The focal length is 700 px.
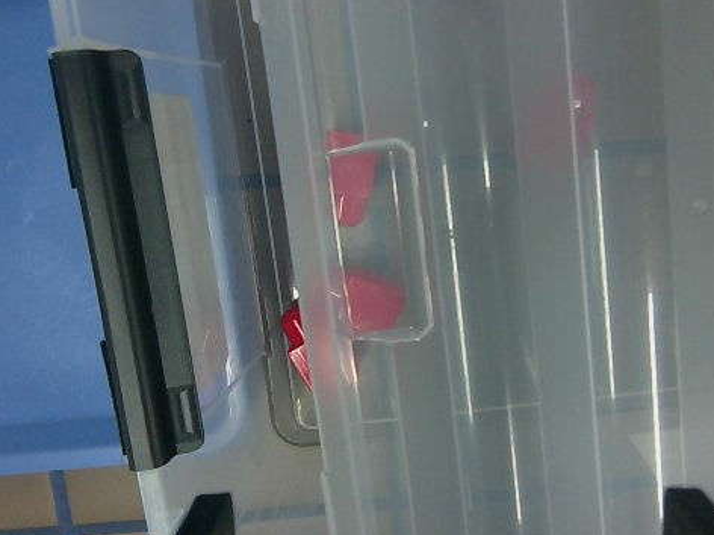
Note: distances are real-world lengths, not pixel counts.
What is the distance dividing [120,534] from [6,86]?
0.32m

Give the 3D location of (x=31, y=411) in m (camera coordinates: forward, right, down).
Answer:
(0.495, -0.224, 0.099)

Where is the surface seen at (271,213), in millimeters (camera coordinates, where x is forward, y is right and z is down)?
(459, -56, -35)

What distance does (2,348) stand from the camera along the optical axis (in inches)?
19.19

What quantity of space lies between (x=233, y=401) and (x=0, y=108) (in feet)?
0.80

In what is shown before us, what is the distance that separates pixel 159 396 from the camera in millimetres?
292

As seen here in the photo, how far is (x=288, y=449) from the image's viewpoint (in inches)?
19.11

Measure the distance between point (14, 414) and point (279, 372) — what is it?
0.19m

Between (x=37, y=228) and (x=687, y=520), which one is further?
(x=37, y=228)

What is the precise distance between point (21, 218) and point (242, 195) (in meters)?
0.15

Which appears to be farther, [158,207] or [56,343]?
[56,343]

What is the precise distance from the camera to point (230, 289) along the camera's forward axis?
1.377ft

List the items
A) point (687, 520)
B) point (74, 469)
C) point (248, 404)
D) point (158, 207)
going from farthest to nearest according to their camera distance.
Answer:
point (74, 469) → point (248, 404) → point (158, 207) → point (687, 520)

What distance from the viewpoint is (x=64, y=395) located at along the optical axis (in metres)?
0.49

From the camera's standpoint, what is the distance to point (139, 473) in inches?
11.53

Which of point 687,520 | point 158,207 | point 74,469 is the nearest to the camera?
point 687,520

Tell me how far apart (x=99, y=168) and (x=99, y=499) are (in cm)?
31.8

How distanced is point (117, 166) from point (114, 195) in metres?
0.01

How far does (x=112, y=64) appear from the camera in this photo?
27.8 cm

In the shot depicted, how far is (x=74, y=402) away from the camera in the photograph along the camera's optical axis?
1.615ft

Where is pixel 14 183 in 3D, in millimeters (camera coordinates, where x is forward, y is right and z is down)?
(467, -223, -55)

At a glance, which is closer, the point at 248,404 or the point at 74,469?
the point at 248,404

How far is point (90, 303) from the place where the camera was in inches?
18.88
